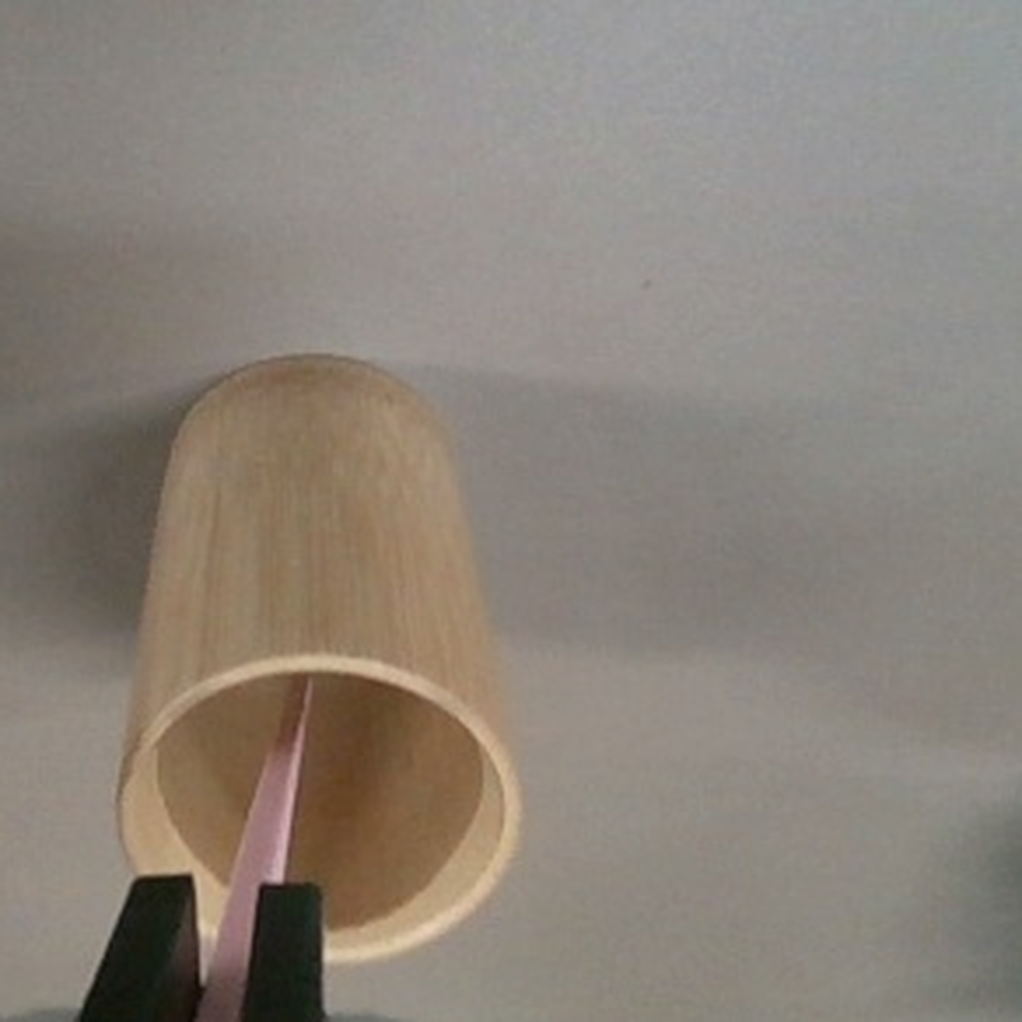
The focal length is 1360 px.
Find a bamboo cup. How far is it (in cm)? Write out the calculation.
Pixel: (316, 554)
Endpoints: (138, 658), (491, 658)
Size in pixels = 491 - 138 = 353 px
Real size ≈ 7.0 cm
Distance from the camera = focal length × real size / size in pixels = 1360 × 7.0 / 353 = 27.0 cm
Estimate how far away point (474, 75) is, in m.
0.312
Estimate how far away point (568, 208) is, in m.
0.329
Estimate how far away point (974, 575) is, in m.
0.386
